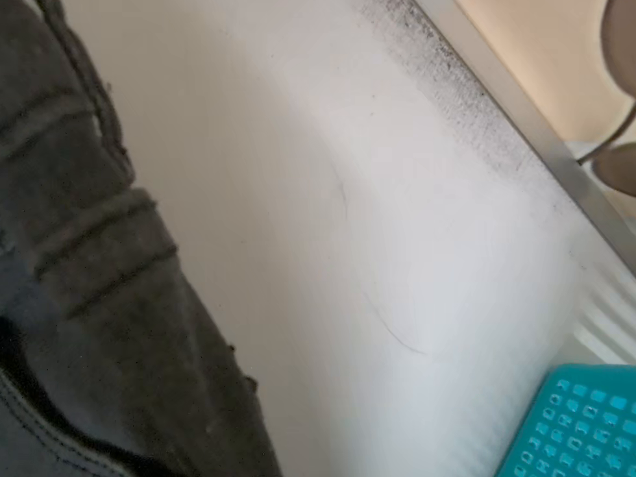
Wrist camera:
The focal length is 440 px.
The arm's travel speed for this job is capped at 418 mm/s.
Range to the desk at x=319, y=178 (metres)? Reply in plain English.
The depth is 0.241 m.
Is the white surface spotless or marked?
It is marked, with dark speckled scuffing near the metal edge and a few thin dark lines.
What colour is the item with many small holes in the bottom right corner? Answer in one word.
Teal
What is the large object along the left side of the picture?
It is a dark grey fabric item with stitched seams, though exactly what it is can't be told from this view.
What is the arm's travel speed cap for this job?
418 mm/s
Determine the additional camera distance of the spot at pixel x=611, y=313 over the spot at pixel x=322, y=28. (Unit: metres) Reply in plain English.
That's about 0.119 m.
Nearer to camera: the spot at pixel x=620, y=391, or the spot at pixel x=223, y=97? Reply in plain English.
The spot at pixel x=223, y=97 is closest.
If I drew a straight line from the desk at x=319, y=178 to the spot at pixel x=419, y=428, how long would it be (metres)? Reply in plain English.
0.166 m
